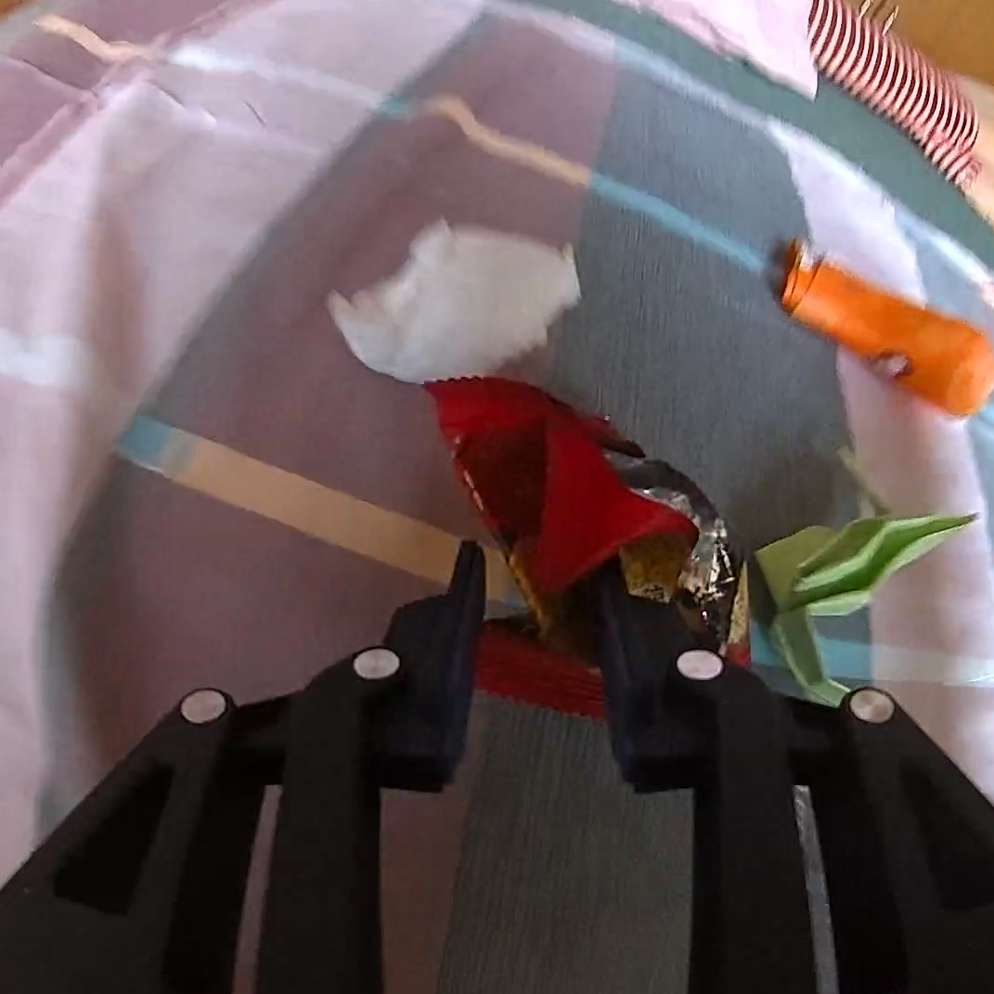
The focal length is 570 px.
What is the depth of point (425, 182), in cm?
23.2
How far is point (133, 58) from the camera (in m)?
0.22
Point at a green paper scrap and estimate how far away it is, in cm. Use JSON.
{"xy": [846, 573], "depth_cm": 14.8}
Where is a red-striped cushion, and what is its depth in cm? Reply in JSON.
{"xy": [911, 81], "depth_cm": 65.9}
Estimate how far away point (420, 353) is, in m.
0.16
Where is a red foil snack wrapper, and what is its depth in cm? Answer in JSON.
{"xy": [559, 508], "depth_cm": 10.2}
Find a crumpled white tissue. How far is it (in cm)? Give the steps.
Pixel: (457, 303)
Edge pixels: (360, 360), (551, 245)
Size in the image = √((551 − 360)² + (360 − 245)²) = 223 px
Physical size ≈ 6.5 cm
Distance from the camera = focal length × physical size / size in the image = 570 × 6.5 / 223 = 16.6 cm
